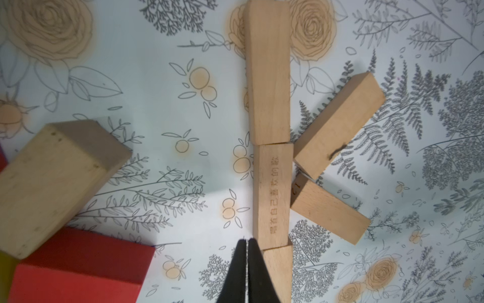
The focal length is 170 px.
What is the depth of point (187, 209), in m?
0.12
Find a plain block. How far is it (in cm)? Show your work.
Position in the image: (348, 111)
Opposite edges: (300, 167), (376, 80)
Size in pixels = sqrt((376 - 300)^2 + (167 - 80)^2) = 116 px
True size ≈ 7.6 cm
Depth = focal length * true size / size in pixels = 170 * 7.6 / 116 = 11.1 cm
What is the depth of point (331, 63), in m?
0.12
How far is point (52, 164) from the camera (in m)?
0.07
